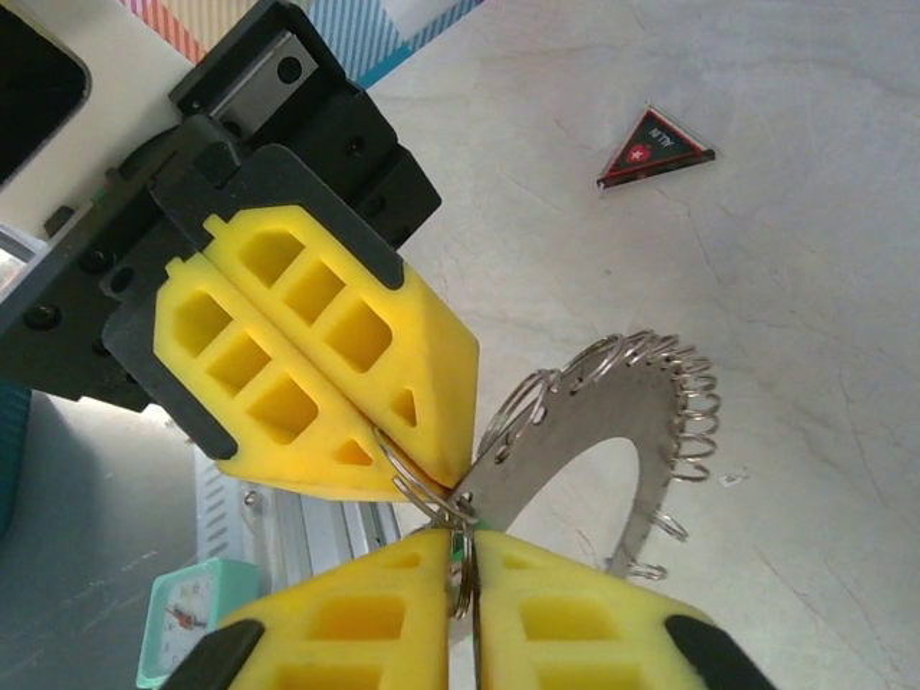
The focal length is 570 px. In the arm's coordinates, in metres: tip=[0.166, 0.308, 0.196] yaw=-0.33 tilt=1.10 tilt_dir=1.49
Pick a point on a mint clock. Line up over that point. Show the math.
Mint clock: at (190, 597)
Spot straight below the gripper: (656, 655)
Gap right in the image: about -0.250 m
Gap up in the image: about 0.038 m
Image right, in the arm's axes = (cos(yaw), sin(yaw)) = (cos(-0.33), sin(-0.33)) = (0.946, -0.324)
Image up, in the arm's axes = (-sin(yaw), cos(yaw)) = (0.324, 0.946)
Move = gap right * image right + gap up * image up = -0.250 * (0.946, -0.324) + 0.038 * (0.324, 0.946) = (-0.224, 0.117) m
Goal = tip + move = (0.166, 0.308) + (-0.224, 0.117) = (-0.058, 0.425) m
Length of the move = sqrt((-0.224)^2 + 0.117^2) = 0.253 m
Lined up to begin with (within 0.02 m)? 0.253 >= 0.02, so no
